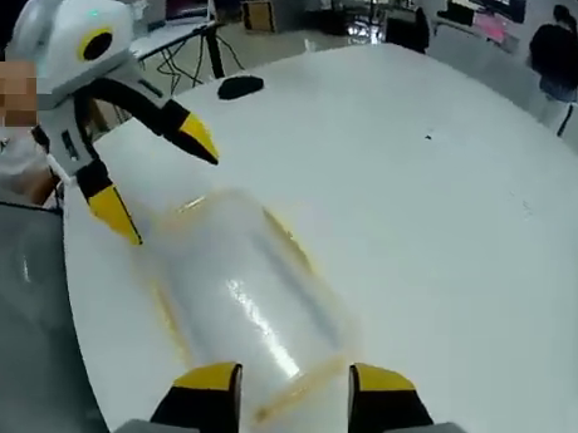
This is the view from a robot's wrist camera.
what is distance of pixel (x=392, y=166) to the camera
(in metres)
About 0.354 m.

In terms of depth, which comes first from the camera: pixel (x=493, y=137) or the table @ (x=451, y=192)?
The table @ (x=451, y=192) is nearer the lens.

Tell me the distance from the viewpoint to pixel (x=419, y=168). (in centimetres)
That's 35.0 cm.

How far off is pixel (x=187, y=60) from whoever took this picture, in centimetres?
It's about 257.5 cm away.

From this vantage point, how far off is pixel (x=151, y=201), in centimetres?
Looks like 33.8 cm.

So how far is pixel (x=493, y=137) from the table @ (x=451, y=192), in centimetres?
Looks like 26.5 cm.

